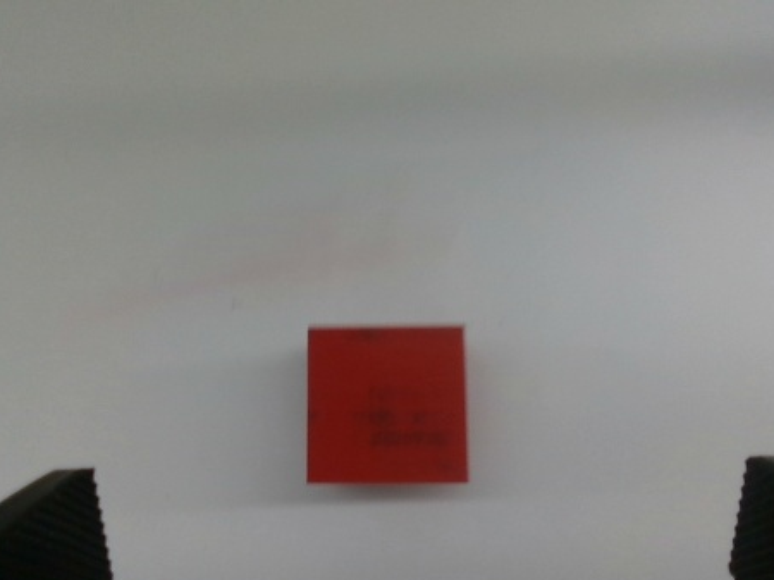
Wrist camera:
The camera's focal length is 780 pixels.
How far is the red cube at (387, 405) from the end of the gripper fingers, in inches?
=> 5.5
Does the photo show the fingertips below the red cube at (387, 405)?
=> yes
